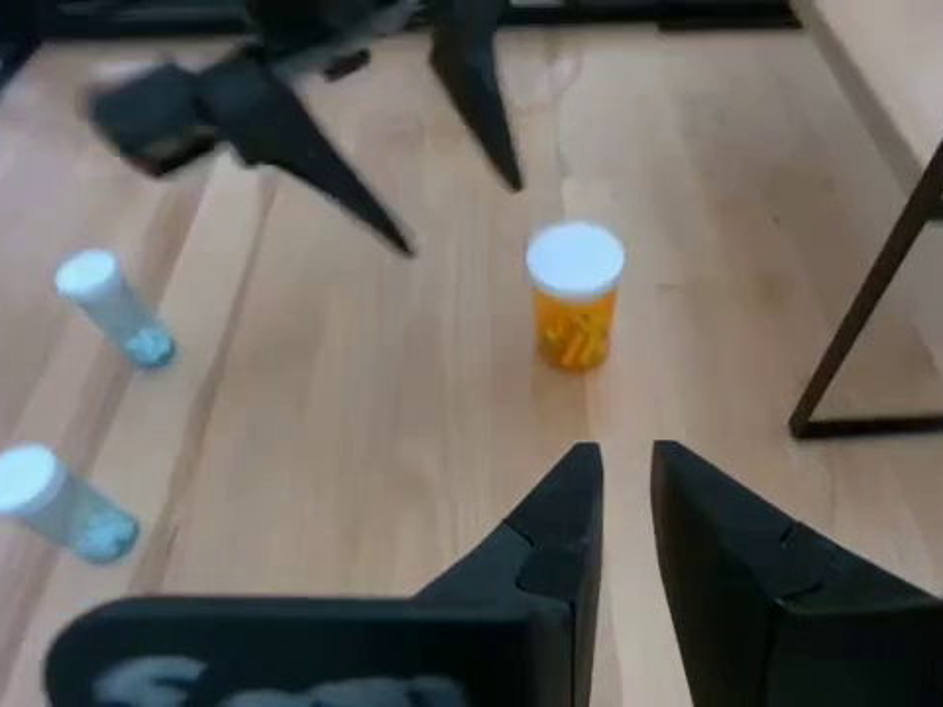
Seen from the camera, does reaching the bottle at (30, 491) from its right put the hand between the white cap at (574, 256) and the bottle at (30, 491)?
Options: yes | no

yes

Someone directly in front of the camera, looking back at it, wants to face the bottle at (30, 491). Should they turn left or right?
Options: left | right

right

